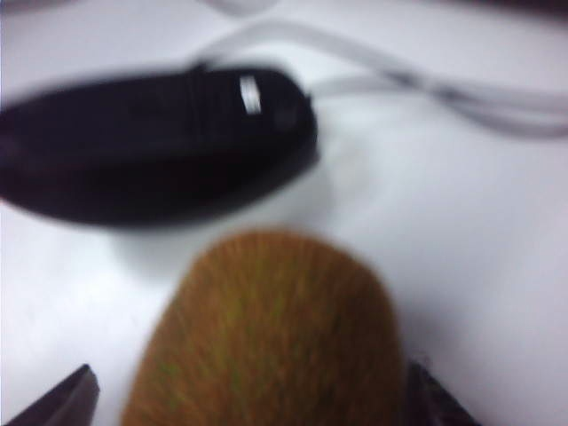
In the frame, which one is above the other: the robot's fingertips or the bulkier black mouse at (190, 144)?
The bulkier black mouse at (190, 144).
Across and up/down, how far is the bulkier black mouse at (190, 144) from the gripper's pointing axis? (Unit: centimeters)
Left by 2.2cm, up by 3.6cm.
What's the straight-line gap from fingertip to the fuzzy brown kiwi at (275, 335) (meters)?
0.031m.
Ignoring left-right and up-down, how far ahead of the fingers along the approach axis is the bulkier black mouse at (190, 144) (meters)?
0.051m.
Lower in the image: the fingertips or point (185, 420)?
Point (185, 420).
